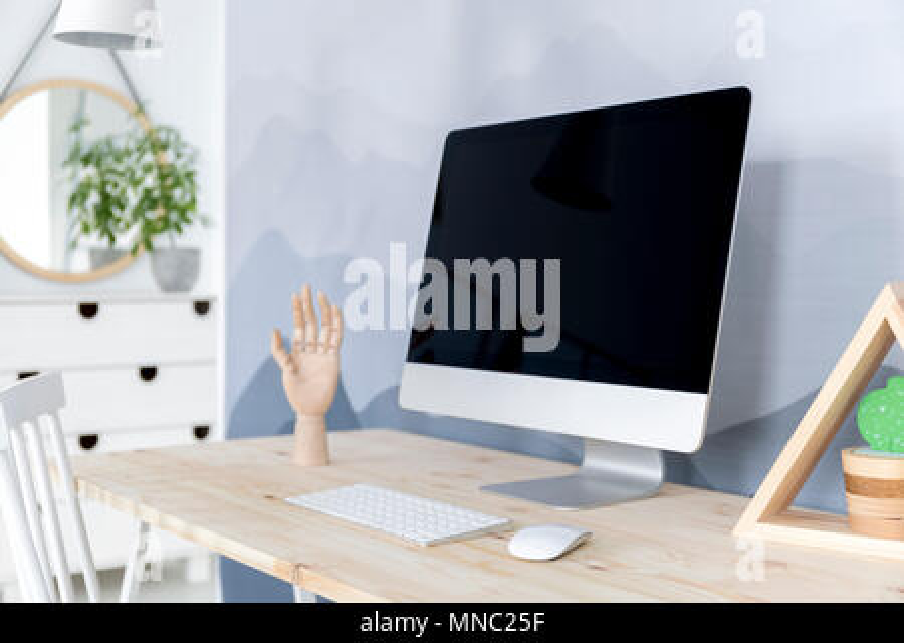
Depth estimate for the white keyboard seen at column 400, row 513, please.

It's 197.3 cm away.

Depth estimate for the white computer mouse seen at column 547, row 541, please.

It's 179.4 cm away.

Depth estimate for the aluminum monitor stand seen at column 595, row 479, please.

It's 214.7 cm away.

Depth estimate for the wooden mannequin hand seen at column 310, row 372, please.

It's 234.7 cm away.

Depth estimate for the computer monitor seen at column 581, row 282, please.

It's 209.0 cm away.

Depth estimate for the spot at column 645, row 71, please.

It's 226.5 cm away.

